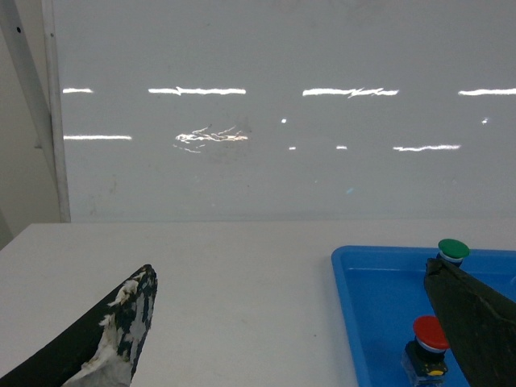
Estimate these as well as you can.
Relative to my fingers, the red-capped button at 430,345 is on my right.
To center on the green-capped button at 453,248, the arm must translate right.
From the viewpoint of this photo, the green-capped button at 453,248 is 437mm away.
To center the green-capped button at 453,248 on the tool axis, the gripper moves 245mm right and 207mm down.
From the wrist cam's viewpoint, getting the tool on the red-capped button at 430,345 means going down.
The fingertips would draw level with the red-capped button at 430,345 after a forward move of 122mm.
